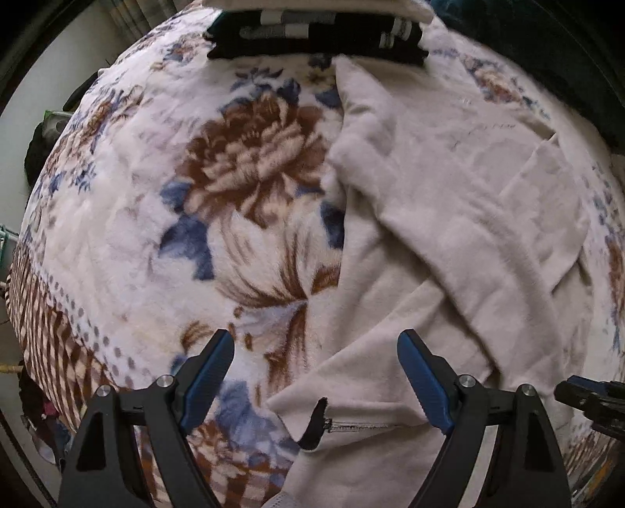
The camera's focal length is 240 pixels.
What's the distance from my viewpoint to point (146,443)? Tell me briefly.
Looking through the camera, point (146,443) is about 14.9 cm away.
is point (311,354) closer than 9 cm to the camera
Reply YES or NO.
NO
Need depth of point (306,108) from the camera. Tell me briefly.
The z-distance from the camera to point (306,108) is 21.5 cm.
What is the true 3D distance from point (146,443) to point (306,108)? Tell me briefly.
The segment joining point (146,443) and point (306,108) has a length of 39.0 cm.
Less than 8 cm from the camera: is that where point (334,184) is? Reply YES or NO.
NO
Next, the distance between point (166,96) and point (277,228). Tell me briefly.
Going straight from point (166,96) to point (277,228) covers 30.8 cm.
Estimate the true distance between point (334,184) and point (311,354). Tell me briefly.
In the real scene, point (334,184) and point (311,354) are separated by 13.6 cm, point to point.
